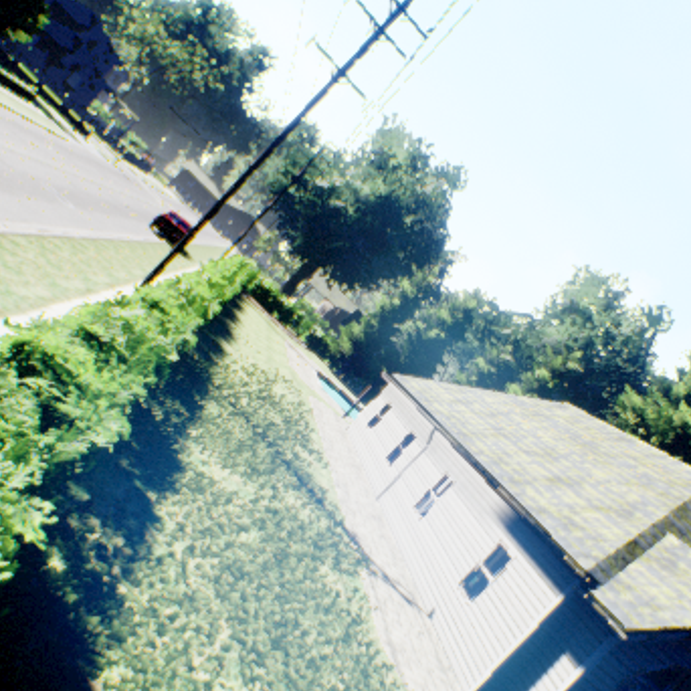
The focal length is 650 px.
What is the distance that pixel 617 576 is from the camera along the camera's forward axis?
1177cm

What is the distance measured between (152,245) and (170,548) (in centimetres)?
2660

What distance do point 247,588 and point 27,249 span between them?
33.3 feet

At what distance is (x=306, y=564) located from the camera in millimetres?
11522

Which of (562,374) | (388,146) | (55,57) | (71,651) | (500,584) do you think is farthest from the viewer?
(55,57)

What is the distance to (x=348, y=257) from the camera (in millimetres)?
70482

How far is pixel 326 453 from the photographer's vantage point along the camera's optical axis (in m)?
22.4

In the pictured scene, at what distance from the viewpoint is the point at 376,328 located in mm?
55306

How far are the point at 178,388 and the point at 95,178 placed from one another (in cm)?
2836

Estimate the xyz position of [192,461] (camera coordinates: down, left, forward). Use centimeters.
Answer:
(214, 266, 1189)

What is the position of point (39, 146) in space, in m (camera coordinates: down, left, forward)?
(-8.78, 13.61, 33.05)

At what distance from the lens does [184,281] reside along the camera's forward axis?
17.5m

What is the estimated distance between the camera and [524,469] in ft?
56.9

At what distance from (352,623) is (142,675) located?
5427mm

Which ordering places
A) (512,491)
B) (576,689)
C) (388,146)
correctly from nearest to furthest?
1. (576,689)
2. (512,491)
3. (388,146)

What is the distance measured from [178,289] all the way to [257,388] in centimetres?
757

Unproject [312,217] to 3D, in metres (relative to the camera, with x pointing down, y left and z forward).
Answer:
(-13.43, 3.05, 73.23)

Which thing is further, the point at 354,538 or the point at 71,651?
the point at 354,538

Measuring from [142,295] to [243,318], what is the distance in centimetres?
2677

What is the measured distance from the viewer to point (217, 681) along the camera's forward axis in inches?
263

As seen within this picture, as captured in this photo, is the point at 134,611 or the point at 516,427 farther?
the point at 516,427

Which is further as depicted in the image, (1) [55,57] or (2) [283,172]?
(1) [55,57]

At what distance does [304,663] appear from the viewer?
8301mm
